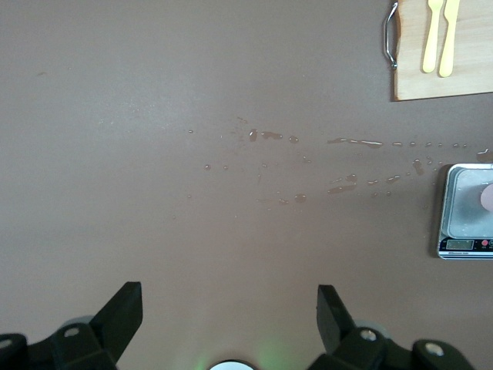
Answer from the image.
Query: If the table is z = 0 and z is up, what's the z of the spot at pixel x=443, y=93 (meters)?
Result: About 0.015 meters.
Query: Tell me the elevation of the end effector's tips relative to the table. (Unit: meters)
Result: About 0.466 meters.
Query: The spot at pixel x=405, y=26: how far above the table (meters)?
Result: About 0.015 meters.
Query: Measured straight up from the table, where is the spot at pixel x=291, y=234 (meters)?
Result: About 0.000 meters.
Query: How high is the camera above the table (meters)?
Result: About 0.614 meters.
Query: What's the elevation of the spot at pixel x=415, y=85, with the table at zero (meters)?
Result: About 0.016 meters.
